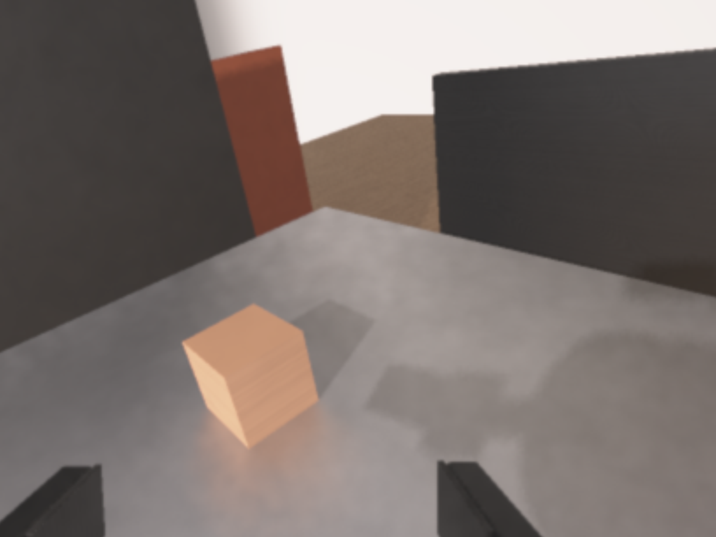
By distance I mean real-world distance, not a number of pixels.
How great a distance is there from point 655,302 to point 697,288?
29.7 centimetres

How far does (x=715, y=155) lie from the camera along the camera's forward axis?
1.762 feet

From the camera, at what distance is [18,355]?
1.305 feet

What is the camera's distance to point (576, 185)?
647 millimetres

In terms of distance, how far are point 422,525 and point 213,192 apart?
677 millimetres

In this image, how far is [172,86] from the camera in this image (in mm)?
698

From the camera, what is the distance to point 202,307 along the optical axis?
1.423ft

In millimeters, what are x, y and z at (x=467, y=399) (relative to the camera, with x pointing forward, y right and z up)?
(289, 63, -79)

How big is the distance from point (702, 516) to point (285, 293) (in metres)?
0.319

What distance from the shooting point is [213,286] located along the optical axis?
0.471 metres

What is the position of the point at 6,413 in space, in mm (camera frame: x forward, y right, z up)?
(323, -274, -112)

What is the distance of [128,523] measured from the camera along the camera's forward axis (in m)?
0.229

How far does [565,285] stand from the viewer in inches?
15.37
